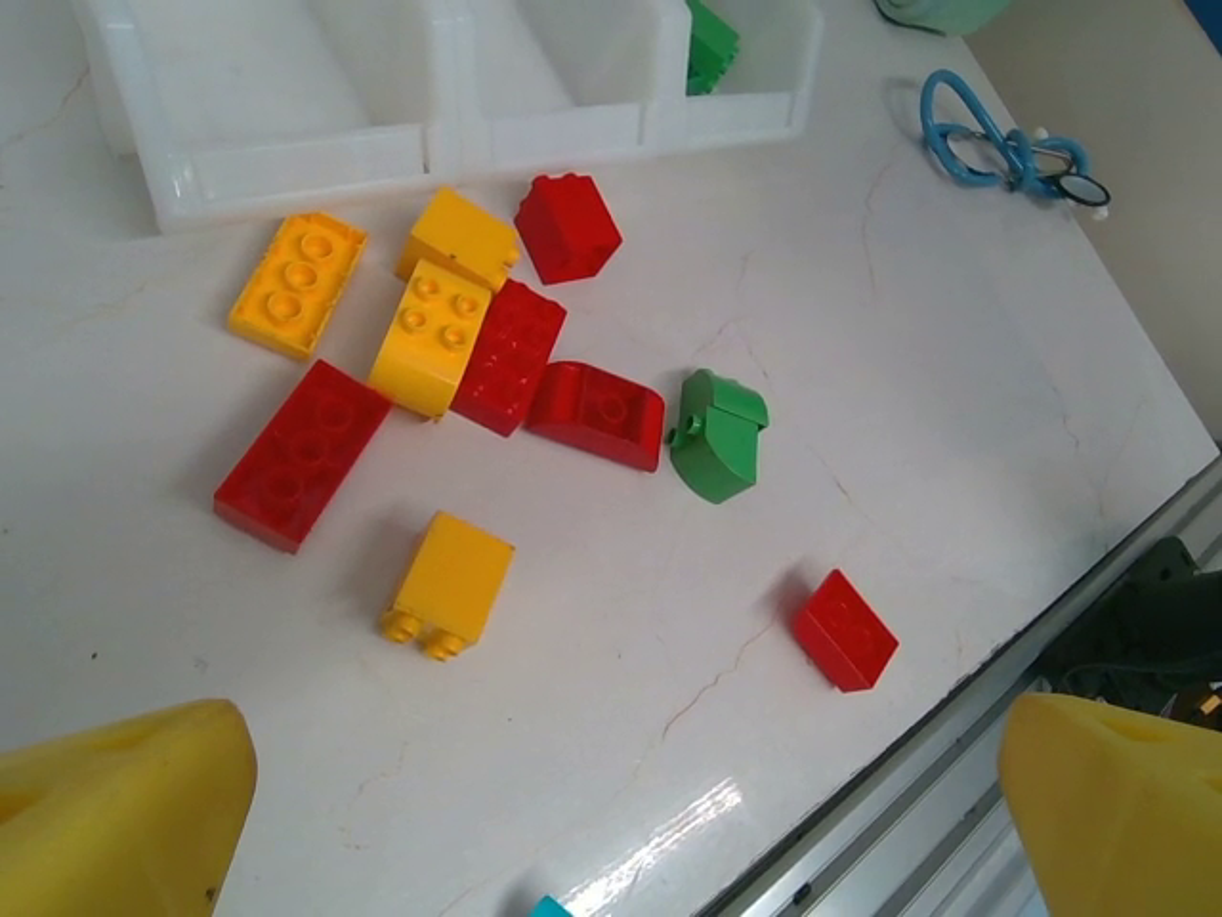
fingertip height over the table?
The tips are 19.7 centimetres up.
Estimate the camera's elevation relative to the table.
It's 28.5 centimetres up.
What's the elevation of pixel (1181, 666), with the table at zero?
Its height is 4.1 centimetres.
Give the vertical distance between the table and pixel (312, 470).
Its height is 2.3 centimetres.
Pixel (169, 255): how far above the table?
It's 0.0 centimetres up.
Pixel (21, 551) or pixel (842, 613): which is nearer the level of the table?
Pixel (21, 551) is lower.
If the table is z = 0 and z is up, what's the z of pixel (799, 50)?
It's 5.7 centimetres up.
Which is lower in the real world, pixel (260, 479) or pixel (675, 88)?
It's pixel (260, 479).
